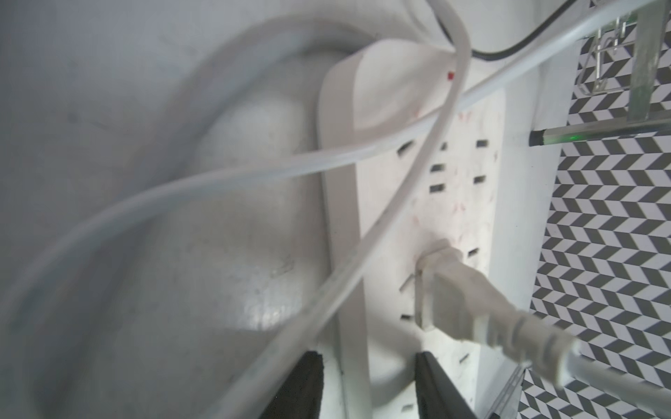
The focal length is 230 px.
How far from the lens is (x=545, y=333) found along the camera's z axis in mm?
65

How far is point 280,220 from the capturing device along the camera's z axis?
0.08 meters

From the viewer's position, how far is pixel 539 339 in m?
0.07

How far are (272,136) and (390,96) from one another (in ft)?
0.12

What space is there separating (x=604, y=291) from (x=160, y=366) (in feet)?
2.36

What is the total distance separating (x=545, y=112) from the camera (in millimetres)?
334

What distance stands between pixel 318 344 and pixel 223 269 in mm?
48

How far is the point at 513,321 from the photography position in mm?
69

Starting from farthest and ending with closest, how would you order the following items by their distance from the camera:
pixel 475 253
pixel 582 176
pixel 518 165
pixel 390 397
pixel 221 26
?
pixel 582 176 > pixel 518 165 > pixel 475 253 > pixel 390 397 > pixel 221 26

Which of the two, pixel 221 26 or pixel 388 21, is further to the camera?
pixel 388 21

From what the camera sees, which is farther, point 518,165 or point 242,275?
point 518,165

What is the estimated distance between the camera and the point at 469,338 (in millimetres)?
76

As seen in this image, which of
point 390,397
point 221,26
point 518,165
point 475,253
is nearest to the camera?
point 221,26

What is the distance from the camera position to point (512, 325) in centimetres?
6.9

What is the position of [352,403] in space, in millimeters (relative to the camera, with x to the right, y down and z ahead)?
(2, 70, 95)

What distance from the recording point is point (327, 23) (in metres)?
0.08

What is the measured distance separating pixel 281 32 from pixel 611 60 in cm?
66.6

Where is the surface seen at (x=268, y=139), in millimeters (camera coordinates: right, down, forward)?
(-24, -23, 72)

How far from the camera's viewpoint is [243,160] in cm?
6.9

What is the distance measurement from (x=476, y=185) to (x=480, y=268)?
0.04 meters

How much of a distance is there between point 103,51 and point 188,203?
3.2 centimetres

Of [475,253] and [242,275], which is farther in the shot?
[475,253]

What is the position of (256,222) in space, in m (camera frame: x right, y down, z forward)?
(-0.030, 0.001, 0.077)
